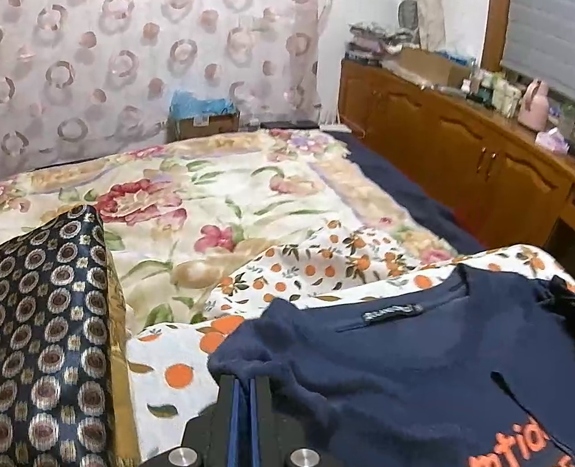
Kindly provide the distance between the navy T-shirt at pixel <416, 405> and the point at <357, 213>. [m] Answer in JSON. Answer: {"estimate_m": 0.74}
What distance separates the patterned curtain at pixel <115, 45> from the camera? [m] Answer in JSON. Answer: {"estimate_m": 1.42}
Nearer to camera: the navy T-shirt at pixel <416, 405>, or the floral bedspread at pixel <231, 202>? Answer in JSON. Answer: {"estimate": "navy T-shirt"}
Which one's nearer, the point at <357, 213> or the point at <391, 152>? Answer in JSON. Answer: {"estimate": "point at <357, 213>"}
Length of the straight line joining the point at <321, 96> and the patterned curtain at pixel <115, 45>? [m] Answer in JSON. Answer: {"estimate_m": 1.16}
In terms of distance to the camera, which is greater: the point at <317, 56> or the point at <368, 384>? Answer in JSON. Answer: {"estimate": "point at <317, 56>"}
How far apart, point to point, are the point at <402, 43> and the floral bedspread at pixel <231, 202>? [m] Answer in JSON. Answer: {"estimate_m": 1.41}
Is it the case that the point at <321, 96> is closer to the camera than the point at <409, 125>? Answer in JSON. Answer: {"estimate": false}
